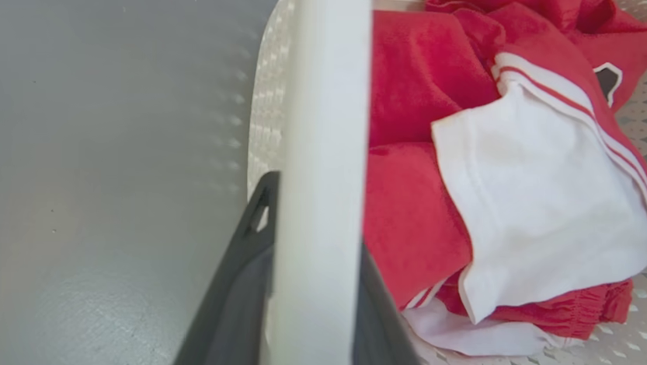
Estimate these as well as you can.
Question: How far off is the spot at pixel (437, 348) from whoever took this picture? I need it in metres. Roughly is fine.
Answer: 0.20 m.

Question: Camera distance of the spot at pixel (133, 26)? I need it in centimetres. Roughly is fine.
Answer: 16 cm, roughly.

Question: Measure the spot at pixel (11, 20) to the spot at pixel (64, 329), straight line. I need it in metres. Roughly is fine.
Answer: Best guess: 0.15 m.

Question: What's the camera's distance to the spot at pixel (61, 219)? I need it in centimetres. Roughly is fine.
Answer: Around 17 cm.

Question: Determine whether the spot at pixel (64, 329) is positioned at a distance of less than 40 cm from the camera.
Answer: Yes

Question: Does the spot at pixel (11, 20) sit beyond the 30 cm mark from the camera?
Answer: No

